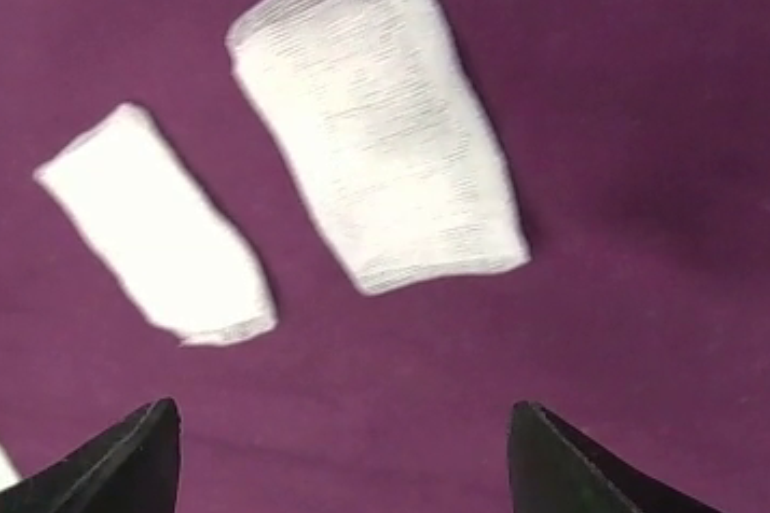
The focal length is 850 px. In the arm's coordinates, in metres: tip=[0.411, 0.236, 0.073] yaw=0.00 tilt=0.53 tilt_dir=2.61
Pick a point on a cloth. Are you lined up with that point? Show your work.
Cloth: at (348, 70)
Going straight down, the gripper lands at: (457, 267)
Offset right in the picture ≈ -0.026 m
Offset up in the picture ≈ 0.042 m
Picture right, in the arm's axes = (cos(yaw), sin(yaw)) = (cos(0.00), sin(0.00)) = (1.000, 0.000)
Picture up, in the arm's axes = (-sin(yaw), cos(yaw)) = (0.000, 1.000)
Move = offset right * picture right + offset up * picture up = -0.026 * (1.000, 0.000) + 0.042 * (0.000, 1.000) = (-0.026, 0.042) m
New position = tip + move = (0.411, 0.236) + (-0.026, 0.042) = (0.385, 0.278) m
Distance to move = sqrt((-0.026)^2 + 0.042^2) = 0.049 m
Lined up (within 0.02 m)? 0.049 >= 0.02, so no
